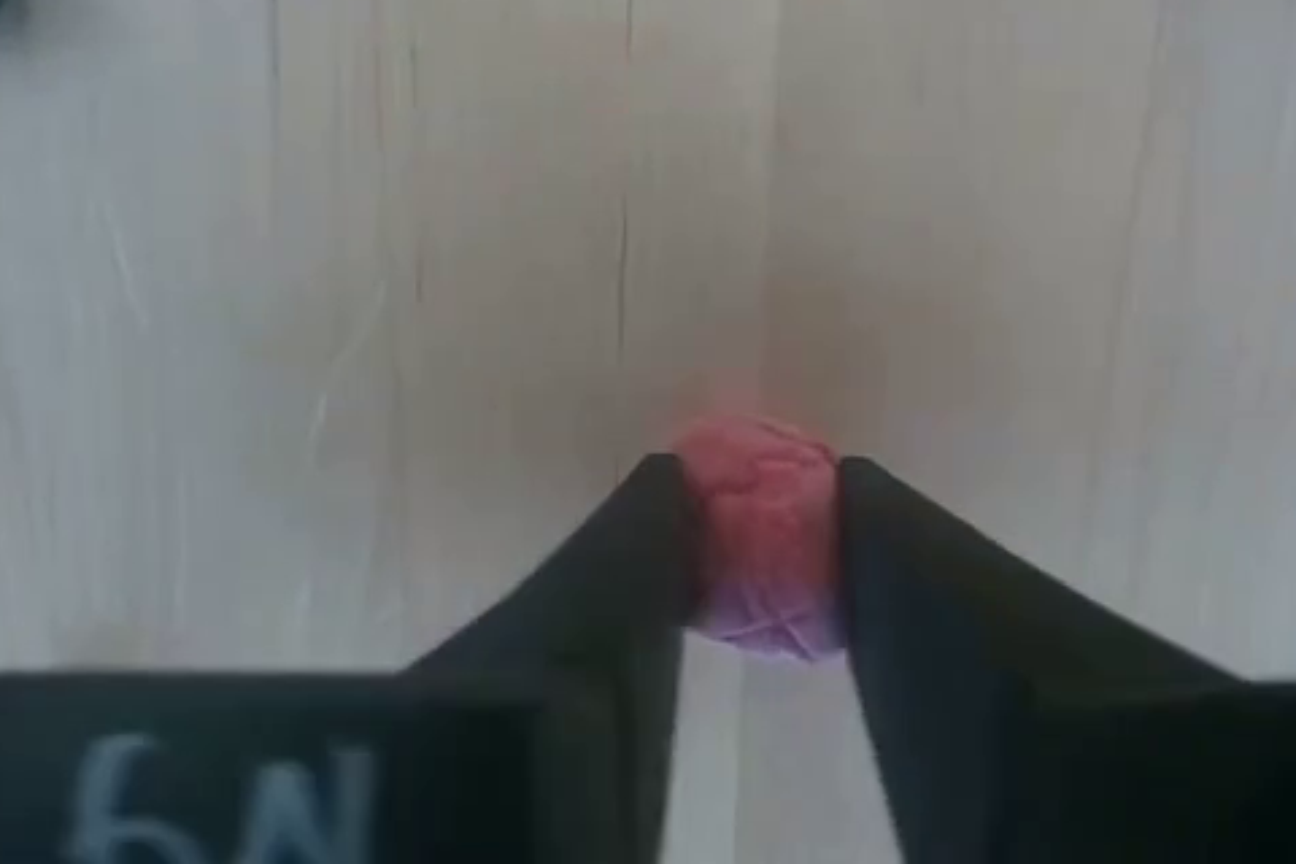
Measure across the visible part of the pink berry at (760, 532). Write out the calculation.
Physical size ≈ 2.9 cm
Opposite edges: (755, 418), (766, 652)
Apparent size = sqrt((766 - 755)^2 + (652 - 418)^2) = 234 px
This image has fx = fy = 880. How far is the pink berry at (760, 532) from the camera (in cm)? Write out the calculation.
Depth = focal length * physical size / apparent size = 880 * 2.9 / 234 = 10.9 cm
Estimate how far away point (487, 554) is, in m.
0.116
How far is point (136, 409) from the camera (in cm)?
10.9
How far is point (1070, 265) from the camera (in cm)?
11.2
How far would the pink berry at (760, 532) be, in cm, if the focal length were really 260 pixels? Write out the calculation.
Depth = focal length * physical size / apparent size = 260 * 2.9 / 234 = 3.2 cm
